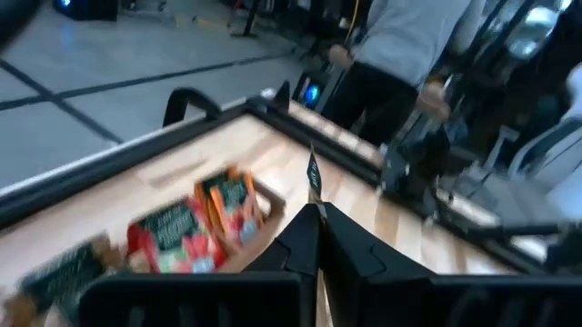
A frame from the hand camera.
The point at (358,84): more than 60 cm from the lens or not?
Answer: yes
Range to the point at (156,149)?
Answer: around 40 cm
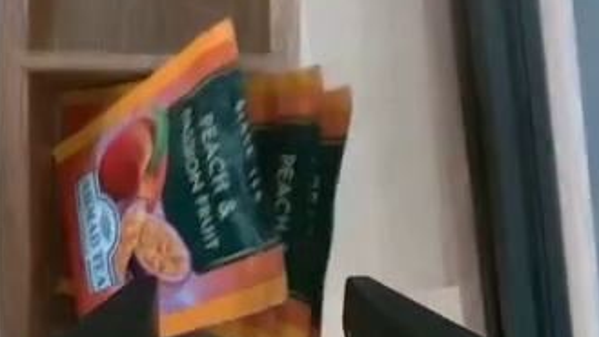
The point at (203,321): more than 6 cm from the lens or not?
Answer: yes
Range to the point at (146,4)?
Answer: around 19 cm
